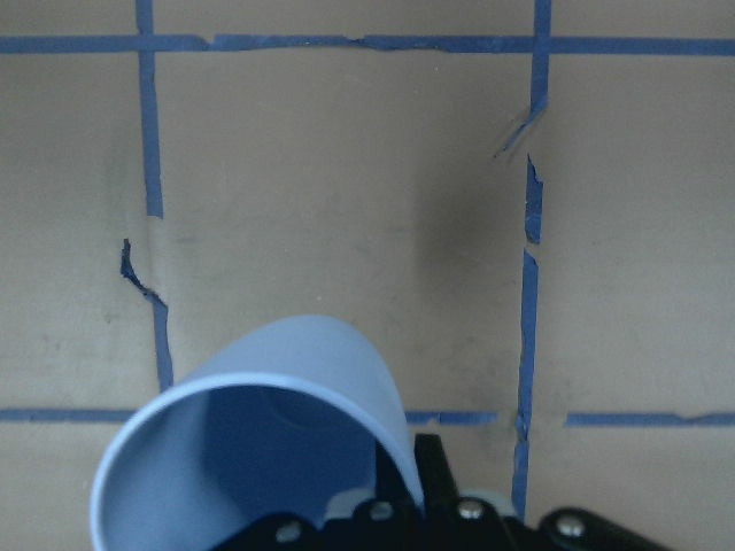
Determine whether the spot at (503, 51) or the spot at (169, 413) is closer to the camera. the spot at (169, 413)
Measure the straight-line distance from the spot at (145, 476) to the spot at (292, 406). 8.3 cm
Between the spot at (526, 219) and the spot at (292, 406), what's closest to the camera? the spot at (292, 406)
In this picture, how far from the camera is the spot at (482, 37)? 31.3 cm
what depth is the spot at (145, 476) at 14.3 cm
